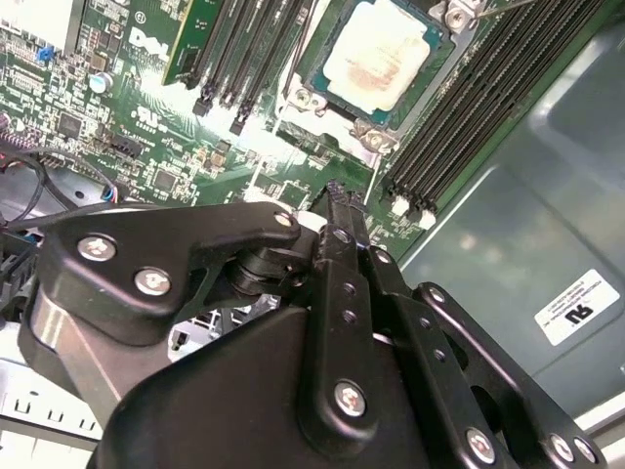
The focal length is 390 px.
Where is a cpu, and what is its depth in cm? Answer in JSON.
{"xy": [379, 63], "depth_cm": 19.2}
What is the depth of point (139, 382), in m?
0.059
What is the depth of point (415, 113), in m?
0.213
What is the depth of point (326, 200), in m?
0.154
